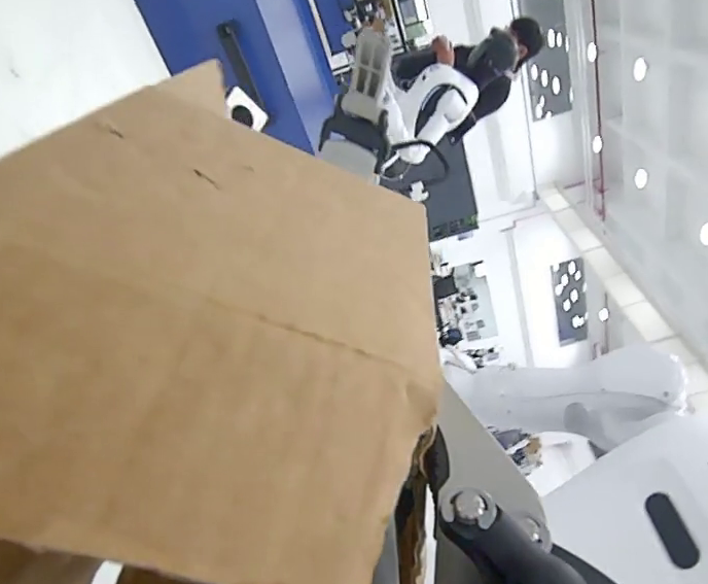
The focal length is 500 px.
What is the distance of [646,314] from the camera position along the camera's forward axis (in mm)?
6437

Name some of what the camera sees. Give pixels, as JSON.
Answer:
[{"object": "carton", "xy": [109, 314]}]

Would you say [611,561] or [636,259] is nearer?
[611,561]

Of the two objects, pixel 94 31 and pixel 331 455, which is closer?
pixel 331 455

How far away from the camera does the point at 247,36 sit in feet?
2.49

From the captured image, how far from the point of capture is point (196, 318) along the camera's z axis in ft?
0.26

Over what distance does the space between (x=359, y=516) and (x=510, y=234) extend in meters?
7.18

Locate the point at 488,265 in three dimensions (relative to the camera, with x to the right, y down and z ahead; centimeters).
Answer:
(188.7, -38.4, 694.3)

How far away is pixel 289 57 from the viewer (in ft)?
3.22

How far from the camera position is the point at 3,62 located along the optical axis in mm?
431

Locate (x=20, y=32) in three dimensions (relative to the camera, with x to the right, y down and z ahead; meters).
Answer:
(-0.278, -0.215, 0.462)

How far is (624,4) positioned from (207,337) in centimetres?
779.9

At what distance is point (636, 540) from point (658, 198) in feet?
23.98

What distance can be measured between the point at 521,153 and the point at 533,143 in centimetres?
23.1

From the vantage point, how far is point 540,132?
7.04 meters

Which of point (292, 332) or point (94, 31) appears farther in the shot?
point (94, 31)

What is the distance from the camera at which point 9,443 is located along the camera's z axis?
0.194ft

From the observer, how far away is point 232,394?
0.232 ft
